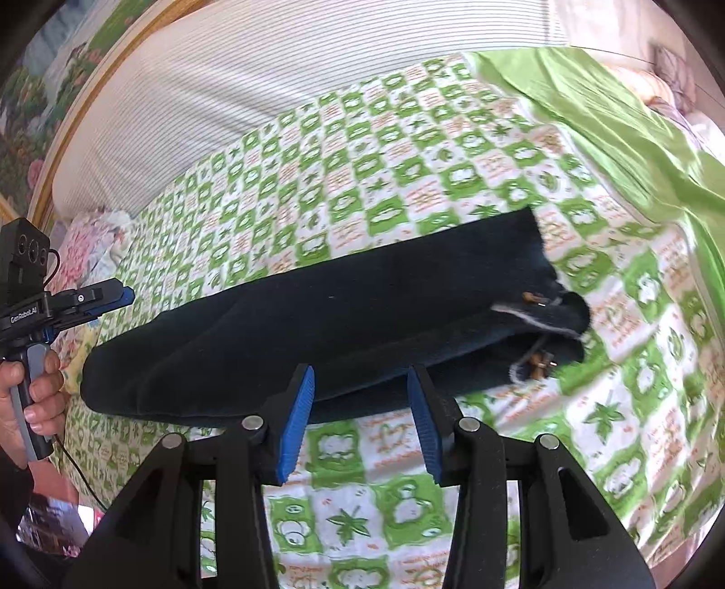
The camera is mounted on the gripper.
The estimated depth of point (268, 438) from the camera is 7.2 centimetres.
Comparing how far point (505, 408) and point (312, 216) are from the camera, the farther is point (312, 216).
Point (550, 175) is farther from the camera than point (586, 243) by 4.3 centimetres.
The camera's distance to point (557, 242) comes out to 17.0 centimetres.
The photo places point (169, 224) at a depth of 46.3 centimetres.
